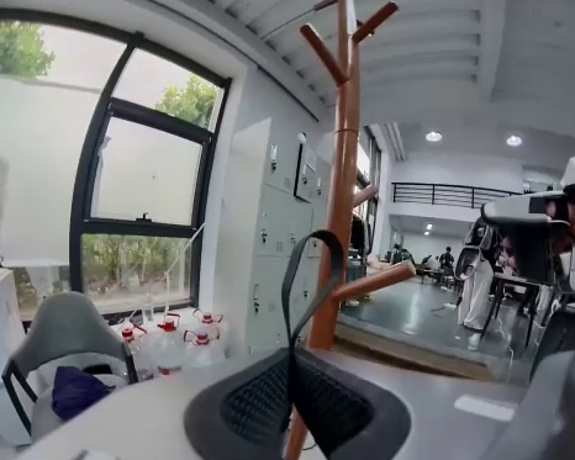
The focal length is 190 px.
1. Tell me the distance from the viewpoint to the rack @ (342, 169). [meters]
~0.21m
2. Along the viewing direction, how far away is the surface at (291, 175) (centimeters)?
~133cm
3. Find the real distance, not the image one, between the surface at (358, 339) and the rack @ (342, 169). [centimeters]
~194cm
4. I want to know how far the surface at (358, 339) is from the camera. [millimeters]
~1604mm
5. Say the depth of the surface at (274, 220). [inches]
~48in
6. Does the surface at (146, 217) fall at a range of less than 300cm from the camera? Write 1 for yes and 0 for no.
1
